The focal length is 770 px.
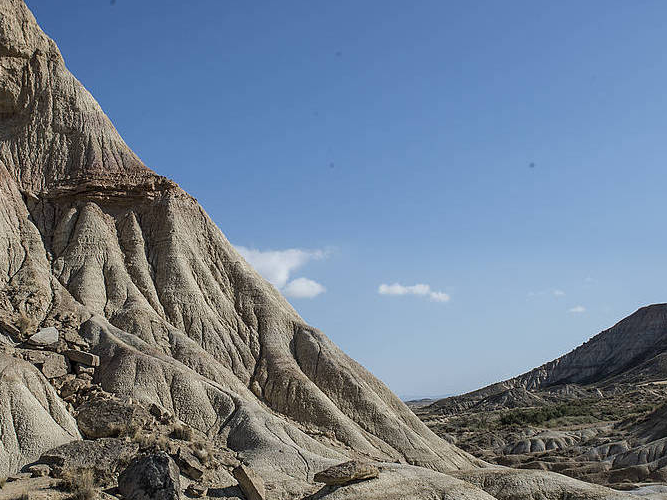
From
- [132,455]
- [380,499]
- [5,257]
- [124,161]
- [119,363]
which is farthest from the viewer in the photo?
[124,161]

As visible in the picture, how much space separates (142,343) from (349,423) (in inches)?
481

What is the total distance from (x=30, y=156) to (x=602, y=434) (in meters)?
55.7

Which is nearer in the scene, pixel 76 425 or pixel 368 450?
pixel 76 425

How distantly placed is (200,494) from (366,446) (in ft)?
53.6

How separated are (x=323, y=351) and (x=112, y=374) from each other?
1473 centimetres

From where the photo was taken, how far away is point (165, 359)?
40092 mm

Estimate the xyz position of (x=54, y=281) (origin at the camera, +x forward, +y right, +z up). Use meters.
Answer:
(45.63, -16.85, -1.91)

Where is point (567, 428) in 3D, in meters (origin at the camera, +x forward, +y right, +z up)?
(81.49, 23.88, -18.33)

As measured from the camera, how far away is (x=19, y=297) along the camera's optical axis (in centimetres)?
4198

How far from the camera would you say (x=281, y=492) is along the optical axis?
2920 centimetres

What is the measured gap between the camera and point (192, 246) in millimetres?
52312

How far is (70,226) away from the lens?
50.2 meters

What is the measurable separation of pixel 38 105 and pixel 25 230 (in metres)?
12.0

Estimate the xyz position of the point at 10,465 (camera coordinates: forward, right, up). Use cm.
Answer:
(2829, -1212, -810)

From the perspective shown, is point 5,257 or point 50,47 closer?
point 5,257

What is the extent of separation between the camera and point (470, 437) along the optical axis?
77468 millimetres

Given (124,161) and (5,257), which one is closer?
(5,257)

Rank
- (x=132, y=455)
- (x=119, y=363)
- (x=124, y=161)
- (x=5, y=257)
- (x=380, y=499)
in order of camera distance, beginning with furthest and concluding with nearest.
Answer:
1. (x=124, y=161)
2. (x=5, y=257)
3. (x=119, y=363)
4. (x=132, y=455)
5. (x=380, y=499)

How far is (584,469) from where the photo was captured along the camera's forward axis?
5418cm

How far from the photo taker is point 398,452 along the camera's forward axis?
141 feet

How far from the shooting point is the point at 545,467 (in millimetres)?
55619

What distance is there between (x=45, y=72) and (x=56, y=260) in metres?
17.3
